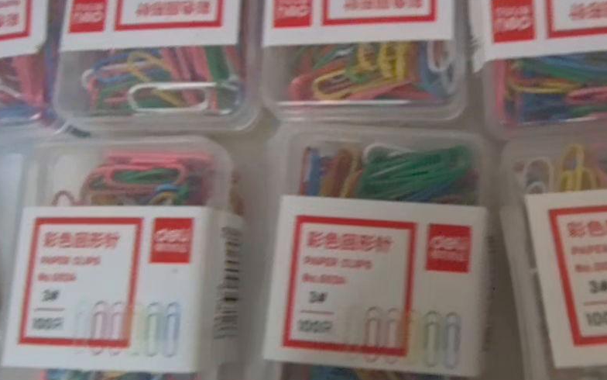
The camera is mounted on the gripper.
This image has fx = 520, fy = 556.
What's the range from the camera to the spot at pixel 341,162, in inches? 5.1in
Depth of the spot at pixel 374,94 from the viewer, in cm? 13.0cm
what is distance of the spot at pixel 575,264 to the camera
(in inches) 4.1in
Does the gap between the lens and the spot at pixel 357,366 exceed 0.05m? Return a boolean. True
